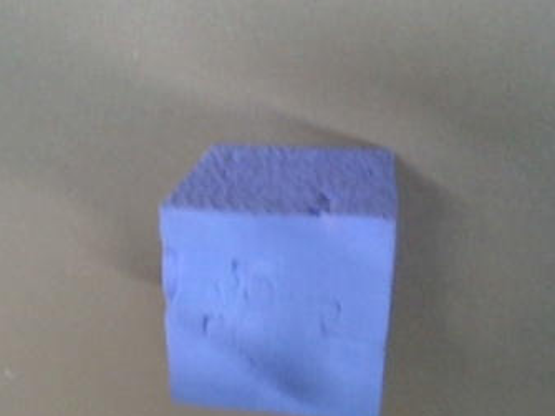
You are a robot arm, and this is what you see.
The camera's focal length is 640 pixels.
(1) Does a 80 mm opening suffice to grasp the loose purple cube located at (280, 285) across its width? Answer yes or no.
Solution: Yes
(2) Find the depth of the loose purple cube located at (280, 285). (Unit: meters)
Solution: Around 0.164 m
